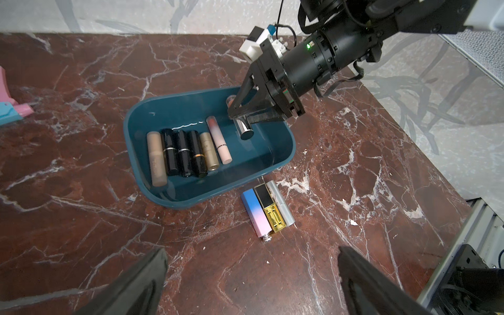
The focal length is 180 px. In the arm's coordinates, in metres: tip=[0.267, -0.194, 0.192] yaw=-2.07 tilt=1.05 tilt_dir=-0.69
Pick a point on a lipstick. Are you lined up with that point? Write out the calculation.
Lipstick: at (245, 130)
Going straight down, the gripper lands at: (210, 267)
Error right in the image ≈ 0.025 m
Error up in the image ≈ 0.170 m
Image right, in the arm's axes = (cos(yaw), sin(yaw)) = (cos(-2.07), sin(-2.07)) = (-0.479, -0.878)
Image up, in the arm's axes = (-sin(yaw), cos(yaw)) = (0.878, -0.479)
Move = error right · image right + error up · image up = 0.025 · (-0.479, -0.878) + 0.170 · (0.878, -0.479) = (0.137, -0.103) m
New position = tip + move = (0.267, -0.194) + (0.137, -0.103) = (0.404, -0.297) m
Distance to move = √(0.137² + (-0.103)²) = 0.171 m
Lined up (within 0.02 m)? 0.171 ≥ 0.02, so no
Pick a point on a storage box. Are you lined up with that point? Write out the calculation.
Storage box: at (267, 148)
Going straight down, the gripper lands at: (210, 267)
Error right in the image ≈ 0.092 m
Error up in the image ≈ 0.198 m
Image right, in the arm's axes = (cos(yaw), sin(yaw)) = (cos(-2.07), sin(-2.07)) = (-0.479, -0.878)
Image up, in the arm's axes = (-sin(yaw), cos(yaw)) = (0.878, -0.479)
Move = error right · image right + error up · image up = 0.092 · (-0.479, -0.878) + 0.198 · (0.878, -0.479) = (0.130, -0.176) m
New position = tip + move = (0.267, -0.194) + (0.130, -0.176) = (0.397, -0.370) m
Distance to move = √(0.130² + (-0.176)²) = 0.219 m
Lined up (within 0.02 m)? 0.219 ≥ 0.02, so no
